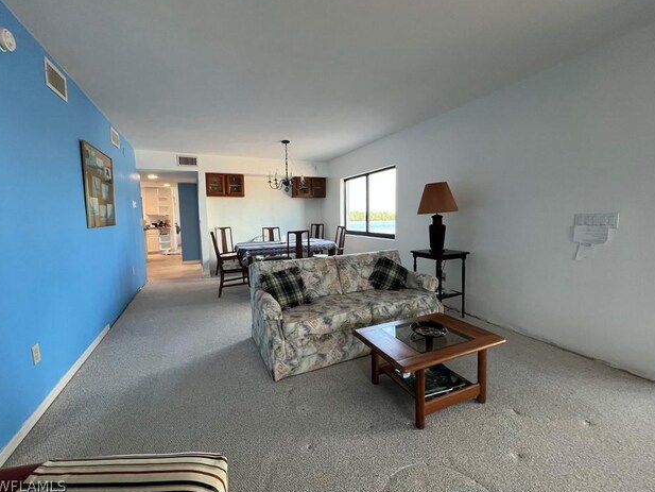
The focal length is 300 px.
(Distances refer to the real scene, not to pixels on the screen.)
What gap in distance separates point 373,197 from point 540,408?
13.6ft

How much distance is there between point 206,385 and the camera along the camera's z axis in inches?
84.8

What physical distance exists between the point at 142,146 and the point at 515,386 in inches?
232

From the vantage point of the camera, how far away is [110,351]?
2.70 meters

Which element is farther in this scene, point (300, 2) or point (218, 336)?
point (218, 336)

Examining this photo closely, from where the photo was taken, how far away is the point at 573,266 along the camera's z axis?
254 centimetres

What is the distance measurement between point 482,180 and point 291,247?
9.62 ft

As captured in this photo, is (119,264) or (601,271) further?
(119,264)

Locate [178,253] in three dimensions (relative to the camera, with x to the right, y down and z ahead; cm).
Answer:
(-478, 23, 943)

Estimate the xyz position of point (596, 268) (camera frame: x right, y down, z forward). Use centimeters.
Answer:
(214, 18, 240)

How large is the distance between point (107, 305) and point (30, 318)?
153 centimetres

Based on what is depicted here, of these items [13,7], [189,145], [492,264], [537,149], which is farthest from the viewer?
[189,145]

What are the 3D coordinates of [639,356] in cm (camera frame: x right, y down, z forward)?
(225, 80, 219)

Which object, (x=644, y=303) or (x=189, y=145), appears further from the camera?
(x=189, y=145)

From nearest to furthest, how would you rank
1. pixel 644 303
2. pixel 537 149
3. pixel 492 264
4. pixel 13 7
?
pixel 13 7 → pixel 644 303 → pixel 537 149 → pixel 492 264

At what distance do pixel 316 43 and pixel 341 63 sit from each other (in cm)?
34

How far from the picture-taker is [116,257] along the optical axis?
3.61 m

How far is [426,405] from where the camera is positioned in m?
1.74

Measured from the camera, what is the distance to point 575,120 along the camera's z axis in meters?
2.45

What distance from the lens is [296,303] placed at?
2592mm

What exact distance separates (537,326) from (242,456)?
278cm

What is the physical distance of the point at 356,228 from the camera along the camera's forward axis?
6085 mm

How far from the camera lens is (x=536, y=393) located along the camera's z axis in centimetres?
200
